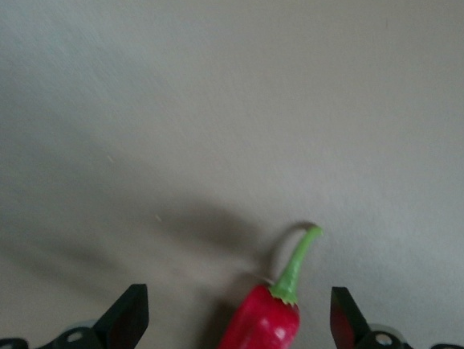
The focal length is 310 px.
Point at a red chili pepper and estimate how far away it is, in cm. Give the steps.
Pixel: (265, 324)
Endpoints: (249, 294), (299, 320)
Apparent span = sqrt((299 - 249)^2 + (320 - 294)^2) = 56 px
Physical span: about 3.5 cm
Depth = focal length * physical span / apparent span = 310 * 3.5 / 56 = 19.4 cm
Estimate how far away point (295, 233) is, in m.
0.202
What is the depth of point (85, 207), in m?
0.177
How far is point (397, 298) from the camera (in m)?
0.221
